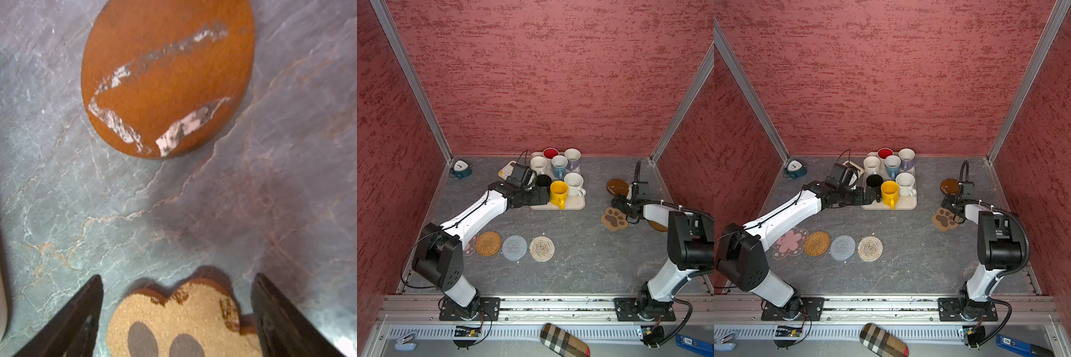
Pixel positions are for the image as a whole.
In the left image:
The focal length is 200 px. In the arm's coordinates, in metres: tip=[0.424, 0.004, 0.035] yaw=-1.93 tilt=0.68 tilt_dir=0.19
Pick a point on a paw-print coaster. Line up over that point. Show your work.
Paw-print coaster: at (180, 319)
Spot straight below the gripper: (187, 271)
Offset right in the picture ≈ -0.003 m
Offset up in the picture ≈ -0.023 m
Picture right, in the arm's axes = (cos(yaw), sin(yaw)) = (cos(-1.93), sin(-1.93)) = (-0.352, -0.936)
Picture up, in the arm's axes = (-sin(yaw), cos(yaw)) = (0.936, -0.352)
Move = offset right · picture right + offset up · picture up = -0.003 · (-0.352, -0.936) + (-0.023) · (0.936, -0.352) = (-0.020, 0.011) m
New position = tip + move = (0.424, 0.004) + (-0.020, 0.011) = (0.404, 0.015) m
Length of the move = √((-0.020)² + 0.011²) = 0.023 m
Lined up already (within 0.02 m)? 0.023 ≥ 0.02, so no
